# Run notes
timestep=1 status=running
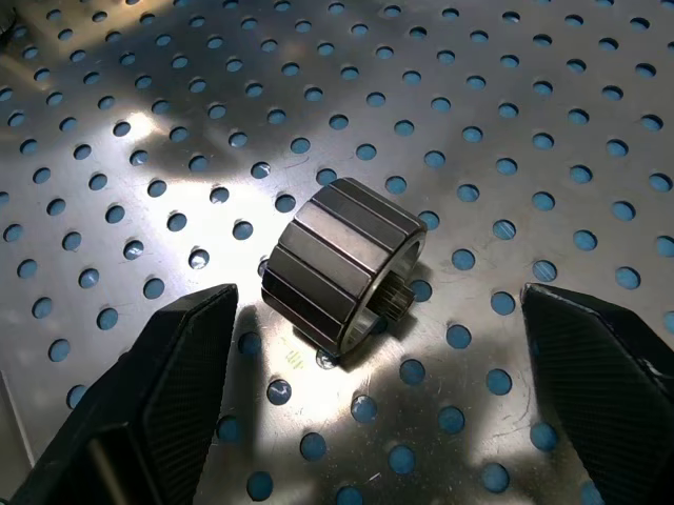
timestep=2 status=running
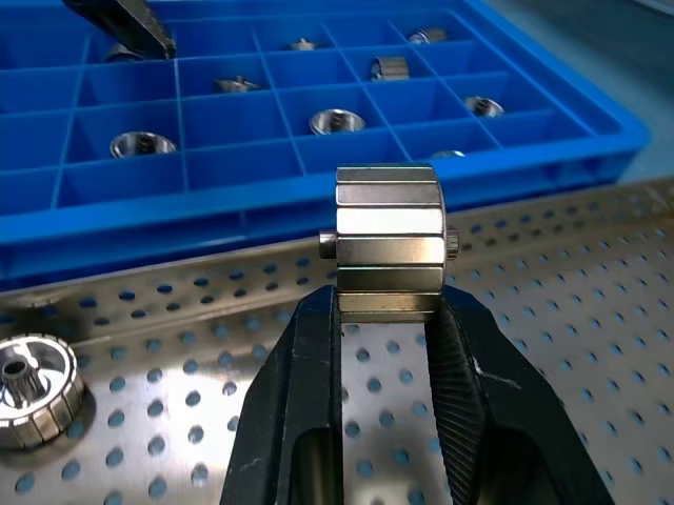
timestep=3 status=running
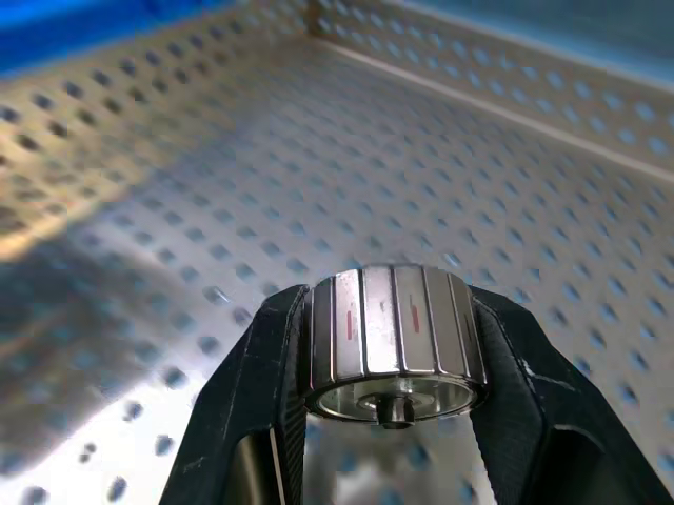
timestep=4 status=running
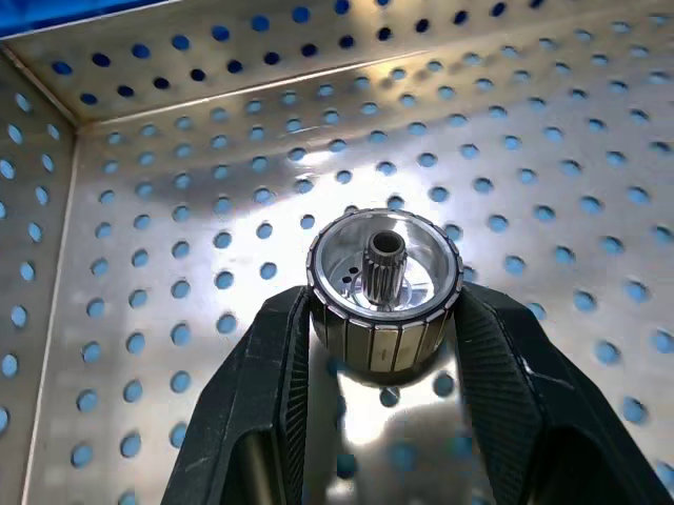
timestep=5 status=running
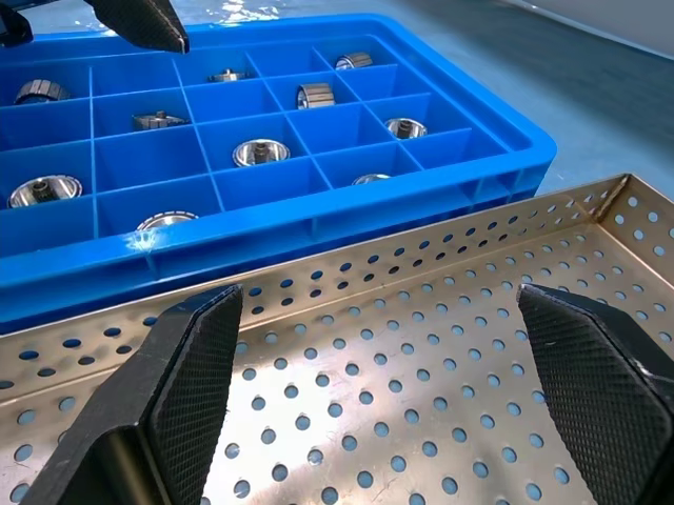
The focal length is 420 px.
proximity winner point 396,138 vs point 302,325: point 302,325
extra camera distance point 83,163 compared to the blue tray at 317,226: 4.6 centimetres
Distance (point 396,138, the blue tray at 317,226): 10.3 centimetres
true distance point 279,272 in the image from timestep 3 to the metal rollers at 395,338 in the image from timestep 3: 9.6 centimetres
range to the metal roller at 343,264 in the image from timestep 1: 8.4 centimetres
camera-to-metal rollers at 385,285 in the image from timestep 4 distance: 8.6 centimetres
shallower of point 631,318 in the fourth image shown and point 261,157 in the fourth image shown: point 631,318 in the fourth image shown
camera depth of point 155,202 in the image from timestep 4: 14.4 centimetres
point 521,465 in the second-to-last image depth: 6.3 centimetres
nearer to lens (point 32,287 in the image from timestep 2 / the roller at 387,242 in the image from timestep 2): the roller at 387,242 in the image from timestep 2
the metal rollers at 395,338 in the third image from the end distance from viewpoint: 7.3 centimetres
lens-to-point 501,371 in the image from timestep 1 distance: 9.9 centimetres
